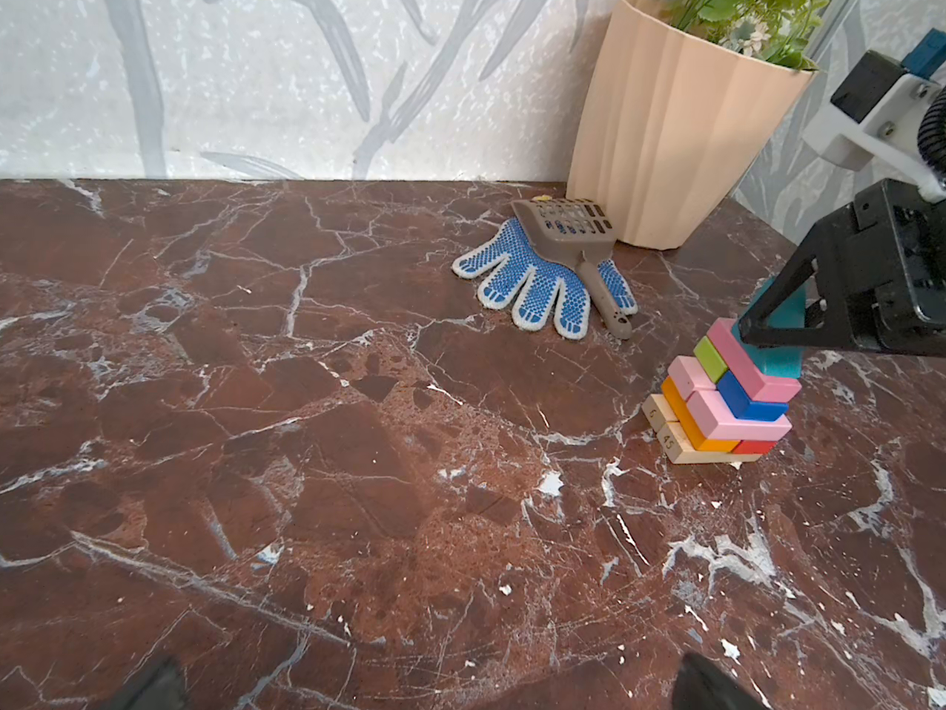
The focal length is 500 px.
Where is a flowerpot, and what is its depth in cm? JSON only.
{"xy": [684, 109], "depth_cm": 44.6}
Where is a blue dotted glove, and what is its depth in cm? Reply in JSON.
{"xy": [546, 285], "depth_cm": 45.8}
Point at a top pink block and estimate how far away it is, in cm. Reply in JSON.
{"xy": [763, 387], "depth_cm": 31.2}
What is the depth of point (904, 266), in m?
0.22
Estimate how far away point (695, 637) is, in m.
0.27
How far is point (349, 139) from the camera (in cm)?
53.5
